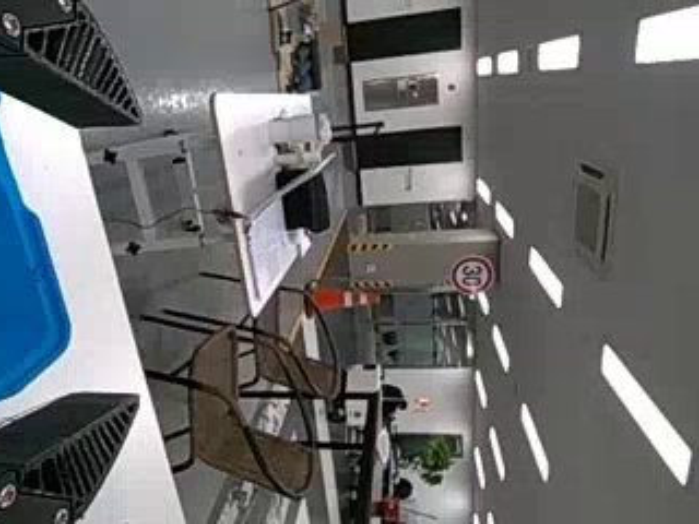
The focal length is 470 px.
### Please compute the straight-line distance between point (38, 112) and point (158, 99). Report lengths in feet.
approx. 6.4 ft

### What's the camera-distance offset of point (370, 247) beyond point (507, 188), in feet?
approx. 3.9 ft

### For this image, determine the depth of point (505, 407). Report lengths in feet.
approx. 26.9 ft

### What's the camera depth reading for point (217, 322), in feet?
approx. 7.1 ft

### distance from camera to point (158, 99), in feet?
approx. 7.3 ft

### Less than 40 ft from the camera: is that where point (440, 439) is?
yep

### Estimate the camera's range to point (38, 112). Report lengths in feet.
approx. 1.5 ft

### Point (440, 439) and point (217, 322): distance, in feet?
approx. 28.4 ft

